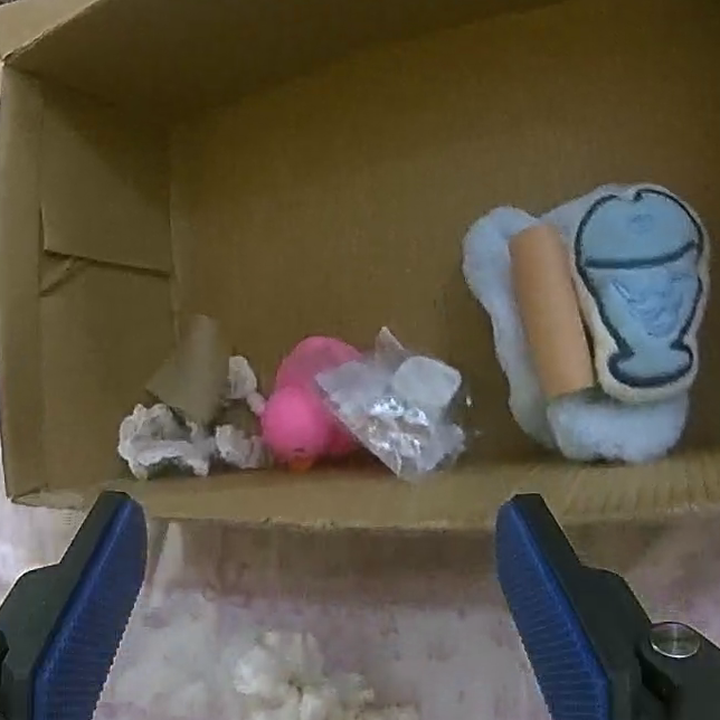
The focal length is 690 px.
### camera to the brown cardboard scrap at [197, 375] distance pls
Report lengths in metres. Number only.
0.294

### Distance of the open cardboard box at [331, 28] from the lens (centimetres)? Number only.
26.0

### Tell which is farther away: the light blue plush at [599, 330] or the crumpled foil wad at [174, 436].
crumpled foil wad

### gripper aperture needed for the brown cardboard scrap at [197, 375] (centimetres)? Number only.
3.0

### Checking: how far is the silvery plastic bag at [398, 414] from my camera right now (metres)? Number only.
0.225

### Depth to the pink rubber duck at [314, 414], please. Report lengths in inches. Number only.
9.8

